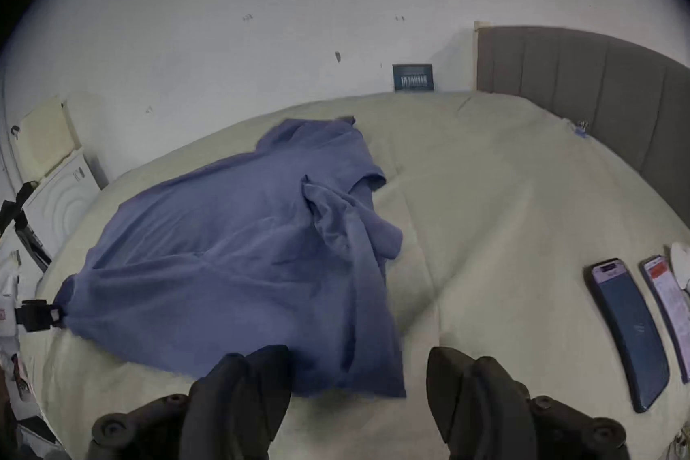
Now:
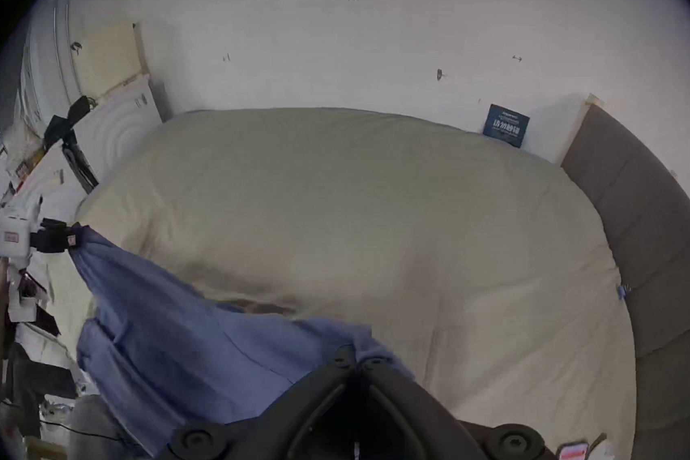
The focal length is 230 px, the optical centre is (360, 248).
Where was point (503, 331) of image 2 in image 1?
[480, 171]
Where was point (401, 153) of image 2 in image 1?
[319, 116]
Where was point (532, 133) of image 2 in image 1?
[439, 76]
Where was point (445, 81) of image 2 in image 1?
[344, 60]
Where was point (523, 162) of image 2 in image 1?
[441, 95]
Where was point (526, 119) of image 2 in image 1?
[428, 66]
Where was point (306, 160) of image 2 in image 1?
[231, 147]
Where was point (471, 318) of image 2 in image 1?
[436, 170]
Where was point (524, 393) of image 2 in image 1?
[552, 215]
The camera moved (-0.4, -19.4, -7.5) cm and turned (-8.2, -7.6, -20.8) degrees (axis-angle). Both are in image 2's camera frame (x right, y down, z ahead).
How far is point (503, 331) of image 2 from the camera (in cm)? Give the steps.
In image 1: (480, 171)
Lens distortion: too large to triangulate
Estimated depth ≈ 29.7 cm
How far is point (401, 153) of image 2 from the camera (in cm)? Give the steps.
In image 1: (319, 116)
Lens distortion: too large to triangulate
Estimated depth ≈ 59.4 cm
